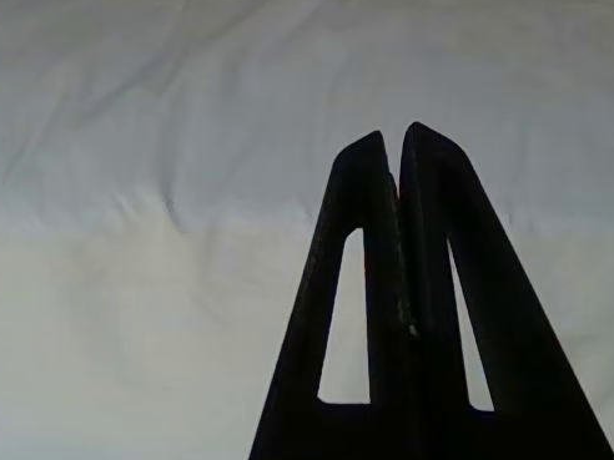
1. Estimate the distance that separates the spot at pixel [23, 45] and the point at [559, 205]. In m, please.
About 0.288 metres, straight-line.
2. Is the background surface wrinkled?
Yes, slightly wrinkled.
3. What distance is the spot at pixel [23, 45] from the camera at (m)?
Approximately 0.430 metres.
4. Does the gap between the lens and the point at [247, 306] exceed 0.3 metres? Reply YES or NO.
YES
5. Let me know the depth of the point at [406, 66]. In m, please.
The camera is 0.401 metres from the point at [406, 66].
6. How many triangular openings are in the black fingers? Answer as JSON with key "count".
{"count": 2}
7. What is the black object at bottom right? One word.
Gripper
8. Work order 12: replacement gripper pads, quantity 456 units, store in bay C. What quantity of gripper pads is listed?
456 units
